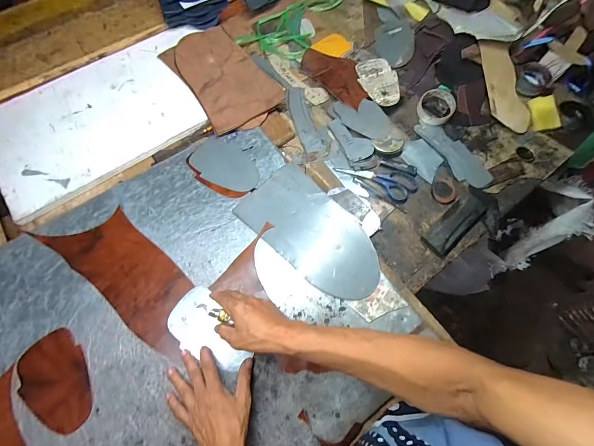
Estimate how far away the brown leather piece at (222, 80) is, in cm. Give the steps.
Edge pixels: (189, 34), (252, 120)
Real span ≈ 26.4 cm
Span in pixels = sqrt((252 - 189)^2 + (120 - 34)^2) = 107 px
Focal length ≈ 290 px
Distance from the camera = focal length * real span / span in pixels = 290 * 26.4 / 107 = 71.6 cm
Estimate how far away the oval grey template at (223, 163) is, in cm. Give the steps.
Edge pixels: (200, 143), (248, 192)
Real span ≈ 15.3 cm
Span in pixels = sqrt((248 - 200)^2 + (192 - 143)^2) = 69 px
Distance from the camera = focal length * real span / span in pixels = 290 * 15.3 / 69 = 64.3 cm
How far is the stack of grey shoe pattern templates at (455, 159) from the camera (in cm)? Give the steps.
Edge pixels: (420, 123), (479, 188)
Real span ≈ 20.9 cm
Span in pixels = sqrt((479 - 420)^2 + (188 - 123)^2) = 88 px
Distance from the camera = focal length * real span / span in pixels = 290 * 20.9 / 88 = 68.9 cm
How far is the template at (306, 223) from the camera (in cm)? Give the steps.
Edge pixels: (260, 184), (375, 289)
Real span ≈ 30.8 cm
Span in pixels = sqrt((375 - 260)^2 + (289 - 184)^2) = 156 px
Distance from the camera = focal length * real span / span in pixels = 290 * 30.8 / 156 = 57.3 cm
